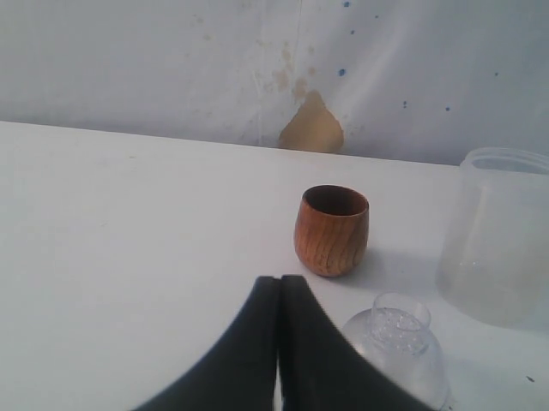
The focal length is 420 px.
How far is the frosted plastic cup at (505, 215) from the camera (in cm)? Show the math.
True size ≈ 16.0 cm
Edges: (482, 321), (520, 150)
Size in pixels = sqrt((520 - 482)^2 + (321 - 150)^2) = 175 px
Depth = focal length * true size / size in pixels = 420 * 16.0 / 175 = 38.4 cm
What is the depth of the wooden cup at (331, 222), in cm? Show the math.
True size ≈ 9.2 cm
Edges: (326, 275), (336, 186)
Size in pixels = sqrt((336 - 326)^2 + (275 - 186)^2) = 90 px
Depth = focal length * true size / size in pixels = 420 * 9.2 / 90 = 42.9 cm
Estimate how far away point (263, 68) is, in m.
0.720
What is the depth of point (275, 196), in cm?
58.8
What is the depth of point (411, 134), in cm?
75.4
